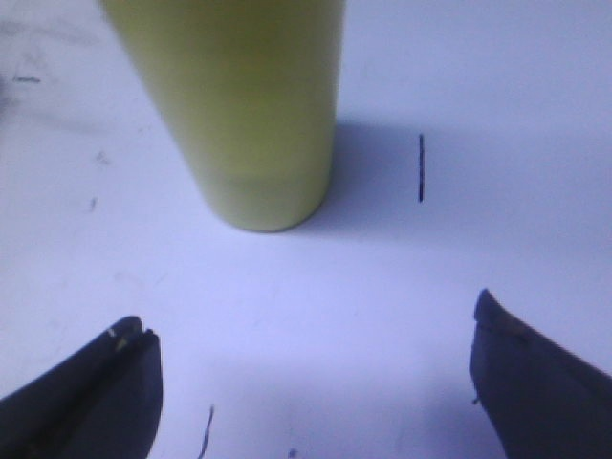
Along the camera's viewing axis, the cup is 0.114 meters out.
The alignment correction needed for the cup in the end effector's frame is 0.019 meters left and 0.063 meters up.
